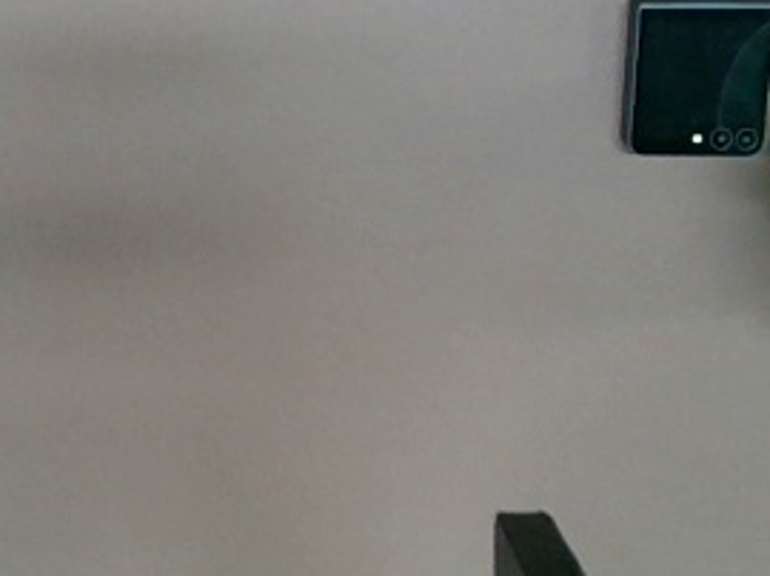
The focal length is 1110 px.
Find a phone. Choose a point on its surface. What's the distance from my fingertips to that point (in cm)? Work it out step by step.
Where the fingertips would meet: at (171, 537), depth ≈ 16.4 cm
Phone: at (697, 81), depth ≈ 58.9 cm
Ahead = object depth − fingertip depth = 58.9 − 16.4 = 42.5 cm
Right of the fingertips ≈ 25.3 cm
Down from the fingertips ≈ -8.9 cm
Total distance = √(ahead² + right² + down²) = √(42.5² + 25.3² + (-8.9)²) = 50.3 cm
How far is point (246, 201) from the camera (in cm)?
63.0
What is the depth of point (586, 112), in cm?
60.4
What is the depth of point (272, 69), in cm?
61.1
